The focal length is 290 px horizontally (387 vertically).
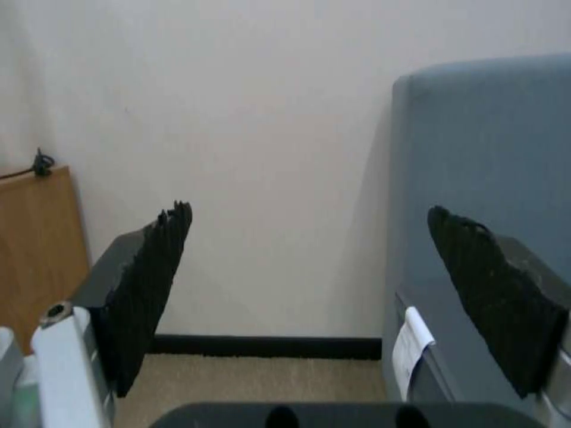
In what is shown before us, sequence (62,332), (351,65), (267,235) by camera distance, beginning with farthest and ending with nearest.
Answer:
1. (267,235)
2. (351,65)
3. (62,332)

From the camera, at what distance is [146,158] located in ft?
2.555

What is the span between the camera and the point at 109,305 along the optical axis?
0.248 ft

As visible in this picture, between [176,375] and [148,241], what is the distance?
833 millimetres

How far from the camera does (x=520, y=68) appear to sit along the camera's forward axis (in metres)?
0.535

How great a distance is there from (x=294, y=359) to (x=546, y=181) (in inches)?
26.21

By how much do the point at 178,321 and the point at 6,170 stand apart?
0.568 meters

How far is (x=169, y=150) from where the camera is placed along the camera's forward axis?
30.28 inches

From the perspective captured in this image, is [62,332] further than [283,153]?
No

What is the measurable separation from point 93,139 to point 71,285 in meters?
0.300

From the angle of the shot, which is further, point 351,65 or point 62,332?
point 351,65

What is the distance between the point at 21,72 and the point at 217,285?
670 mm

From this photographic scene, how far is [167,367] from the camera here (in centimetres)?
83.8

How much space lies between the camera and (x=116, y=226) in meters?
0.824

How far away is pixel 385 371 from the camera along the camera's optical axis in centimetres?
73.8

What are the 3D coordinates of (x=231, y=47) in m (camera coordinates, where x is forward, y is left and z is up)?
(0.708, 0.135, 0.302)

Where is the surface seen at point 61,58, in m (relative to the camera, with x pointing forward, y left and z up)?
(0.753, 0.586, 0.301)

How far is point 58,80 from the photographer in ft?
2.506

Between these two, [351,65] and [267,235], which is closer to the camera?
[351,65]

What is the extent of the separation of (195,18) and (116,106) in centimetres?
27.4

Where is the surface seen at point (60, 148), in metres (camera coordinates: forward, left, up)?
(0.795, 0.621, 0.133)

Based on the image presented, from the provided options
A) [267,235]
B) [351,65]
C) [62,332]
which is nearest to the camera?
[62,332]

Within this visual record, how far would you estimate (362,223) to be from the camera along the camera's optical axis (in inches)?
30.02
